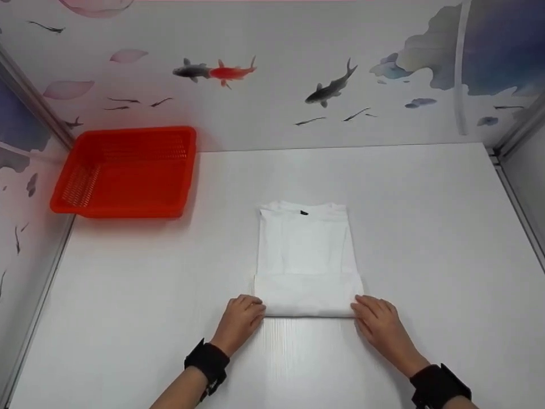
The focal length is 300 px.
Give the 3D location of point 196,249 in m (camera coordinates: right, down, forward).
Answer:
(-0.189, 0.111, 0.727)

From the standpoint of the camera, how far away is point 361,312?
0.617 metres

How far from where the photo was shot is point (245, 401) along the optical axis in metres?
0.572

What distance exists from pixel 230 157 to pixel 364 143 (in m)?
0.369

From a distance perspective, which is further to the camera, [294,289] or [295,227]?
[295,227]

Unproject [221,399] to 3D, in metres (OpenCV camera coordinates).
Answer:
(-0.099, 0.375, 0.575)

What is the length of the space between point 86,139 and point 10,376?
1.992 ft

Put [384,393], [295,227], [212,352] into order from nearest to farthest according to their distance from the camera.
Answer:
[212,352]
[384,393]
[295,227]

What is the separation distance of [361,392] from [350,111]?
0.619 metres

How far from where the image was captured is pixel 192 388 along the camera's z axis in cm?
45.9

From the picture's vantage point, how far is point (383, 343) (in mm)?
565

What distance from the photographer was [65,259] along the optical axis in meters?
0.704

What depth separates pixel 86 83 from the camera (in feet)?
2.261

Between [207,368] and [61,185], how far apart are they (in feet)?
1.902

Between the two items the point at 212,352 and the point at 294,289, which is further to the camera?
the point at 294,289

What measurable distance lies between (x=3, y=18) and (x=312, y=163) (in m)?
0.893

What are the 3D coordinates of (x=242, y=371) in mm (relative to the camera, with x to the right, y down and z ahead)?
(-61, 335, 603)

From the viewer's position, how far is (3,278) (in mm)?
613

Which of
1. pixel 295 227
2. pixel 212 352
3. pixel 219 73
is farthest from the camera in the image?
pixel 295 227

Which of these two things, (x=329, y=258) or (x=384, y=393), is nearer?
(x=384, y=393)

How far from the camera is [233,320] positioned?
55.9cm

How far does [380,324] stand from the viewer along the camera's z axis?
57.3cm

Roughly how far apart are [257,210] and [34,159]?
1.941 feet
